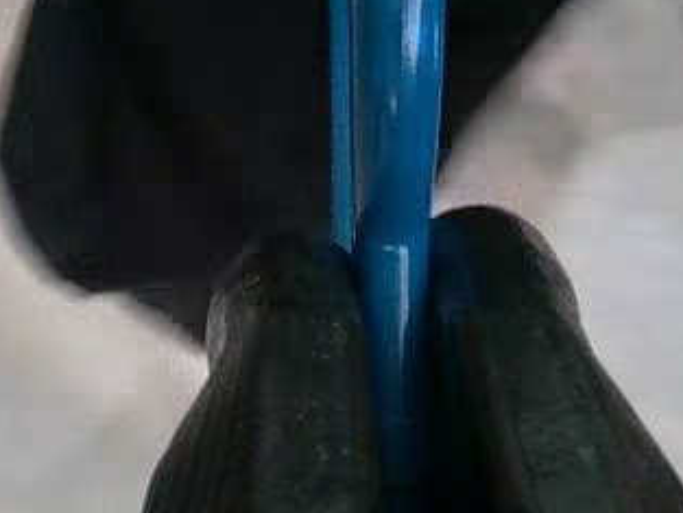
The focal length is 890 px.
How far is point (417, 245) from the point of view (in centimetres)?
8.2

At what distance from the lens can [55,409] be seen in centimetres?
80.8

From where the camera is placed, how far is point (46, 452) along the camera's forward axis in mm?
795

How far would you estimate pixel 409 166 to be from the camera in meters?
0.082

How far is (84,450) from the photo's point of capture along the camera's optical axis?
0.805 meters

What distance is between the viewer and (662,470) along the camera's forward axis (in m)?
0.063

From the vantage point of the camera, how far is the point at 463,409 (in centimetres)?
6.6

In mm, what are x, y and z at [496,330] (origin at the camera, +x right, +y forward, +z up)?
(12, 70, -6)

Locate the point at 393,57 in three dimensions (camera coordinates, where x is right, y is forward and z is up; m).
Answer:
(0.005, 0.084, 0.019)

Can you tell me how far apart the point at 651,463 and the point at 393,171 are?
0.034 meters

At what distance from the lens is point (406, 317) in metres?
0.080

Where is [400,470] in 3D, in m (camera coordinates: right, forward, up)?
(0.005, 0.073, -0.017)

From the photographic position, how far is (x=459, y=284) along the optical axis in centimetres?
7.8
